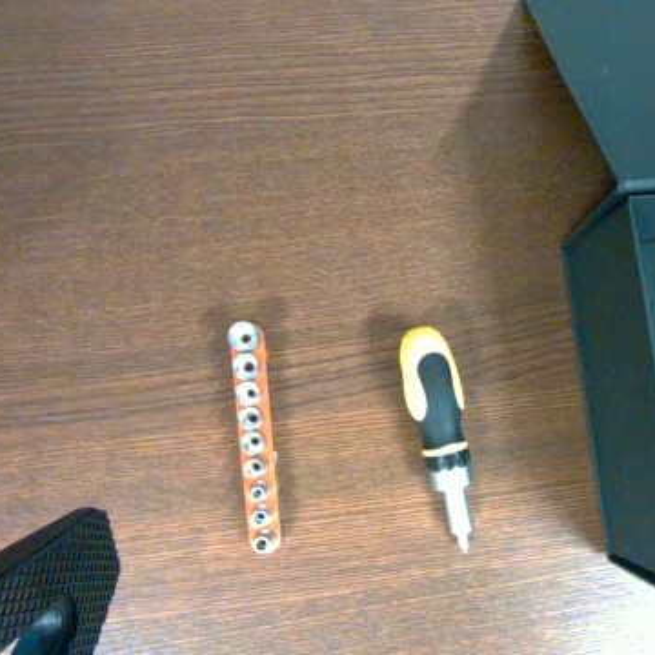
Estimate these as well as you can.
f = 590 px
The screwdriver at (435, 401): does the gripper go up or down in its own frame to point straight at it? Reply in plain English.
For pointing at the screwdriver at (435, 401), the required vertical shift in the gripper's frame is down.
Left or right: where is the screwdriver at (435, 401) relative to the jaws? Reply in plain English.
To grasp the screwdriver at (435, 401), the jaws have to slide right.
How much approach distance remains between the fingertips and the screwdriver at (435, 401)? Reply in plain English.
Depth-wise, along the approach, the screwdriver at (435, 401) lies in front of the fingers by 0.185 metres.
